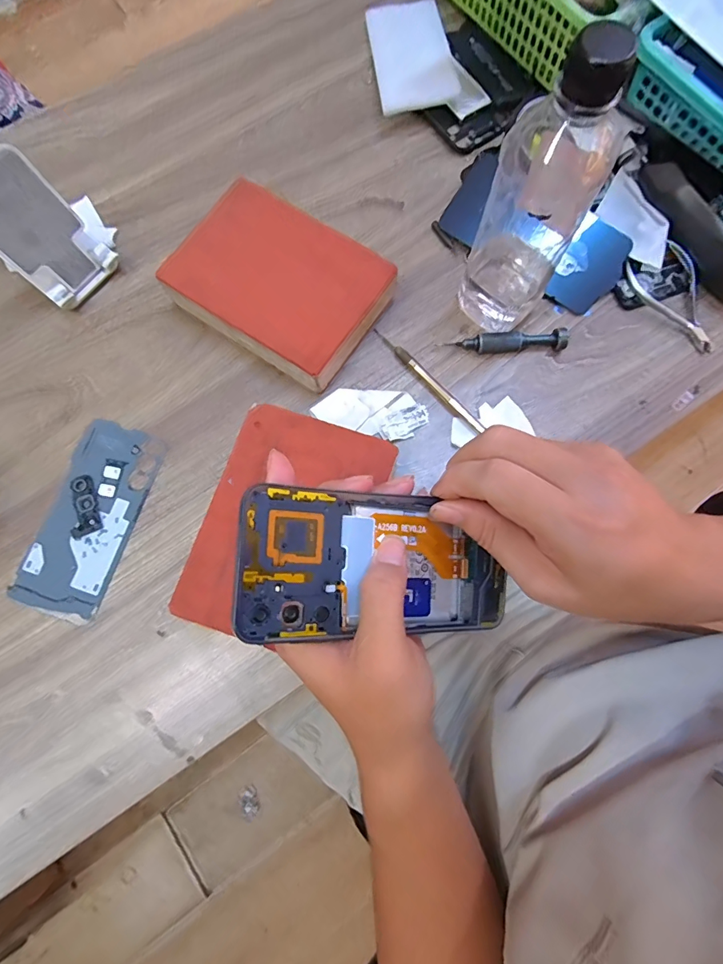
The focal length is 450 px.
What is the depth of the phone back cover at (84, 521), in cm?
35.6
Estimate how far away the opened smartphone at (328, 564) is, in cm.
24.4
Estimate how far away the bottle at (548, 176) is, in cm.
29.6
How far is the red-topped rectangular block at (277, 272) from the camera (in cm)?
37.5
